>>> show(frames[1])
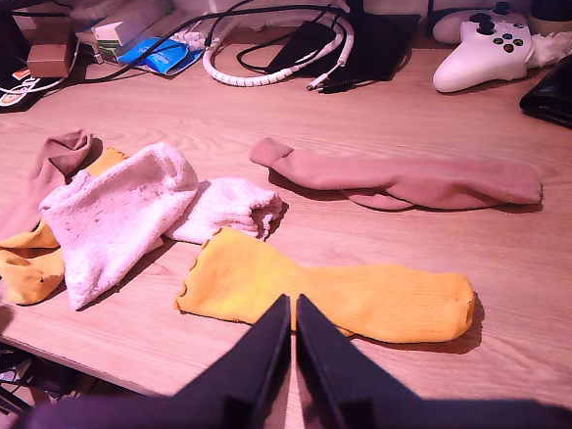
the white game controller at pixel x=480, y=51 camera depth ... 19.3 inches
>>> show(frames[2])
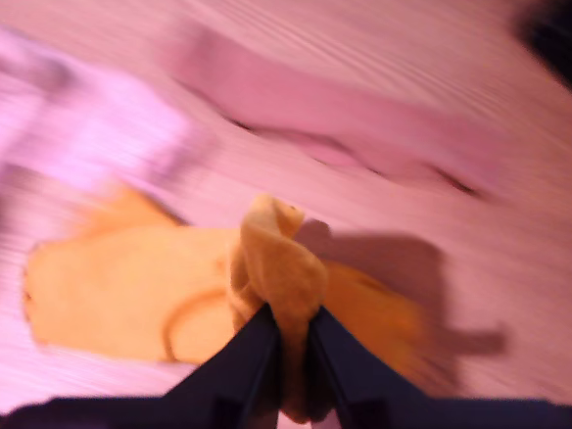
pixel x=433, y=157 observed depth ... 13.0 inches
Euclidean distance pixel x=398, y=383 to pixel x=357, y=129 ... 10.3 inches
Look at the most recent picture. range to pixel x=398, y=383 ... 3.3 inches
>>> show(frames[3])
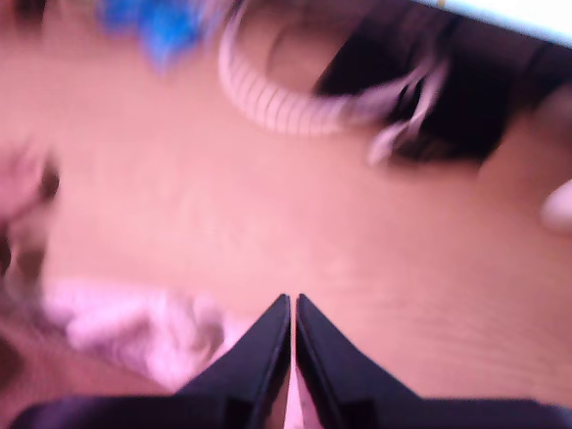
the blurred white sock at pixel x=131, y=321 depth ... 9.7 inches
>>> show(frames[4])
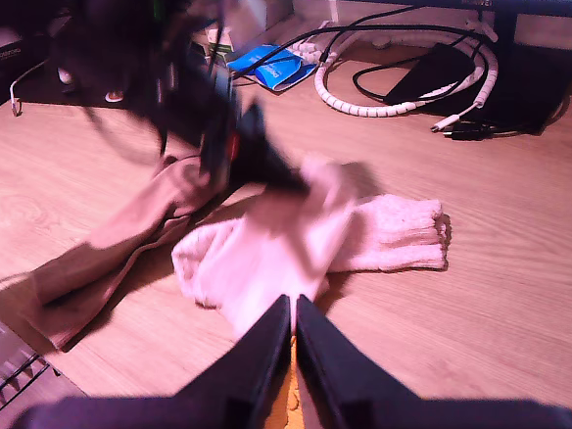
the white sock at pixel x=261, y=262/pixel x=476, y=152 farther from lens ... pixel x=476, y=152
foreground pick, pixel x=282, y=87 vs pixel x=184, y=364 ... pixel x=184, y=364
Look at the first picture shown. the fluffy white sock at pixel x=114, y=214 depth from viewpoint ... 16.1 inches
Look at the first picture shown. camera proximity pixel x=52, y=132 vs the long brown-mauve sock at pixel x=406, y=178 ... the long brown-mauve sock at pixel x=406, y=178
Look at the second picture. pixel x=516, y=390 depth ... 11.9 inches
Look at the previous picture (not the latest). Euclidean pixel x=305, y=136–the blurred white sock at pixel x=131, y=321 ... 9.3 inches
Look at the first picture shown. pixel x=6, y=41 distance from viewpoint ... 29.1 inches
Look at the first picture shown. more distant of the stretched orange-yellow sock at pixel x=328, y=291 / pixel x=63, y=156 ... pixel x=63, y=156
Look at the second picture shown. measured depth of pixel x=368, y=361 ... 3.6 inches
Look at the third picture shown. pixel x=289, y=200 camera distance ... 14.8 inches
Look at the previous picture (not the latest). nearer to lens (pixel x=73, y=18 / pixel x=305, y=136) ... pixel x=305, y=136
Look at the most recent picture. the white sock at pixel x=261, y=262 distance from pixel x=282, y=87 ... 13.4 inches
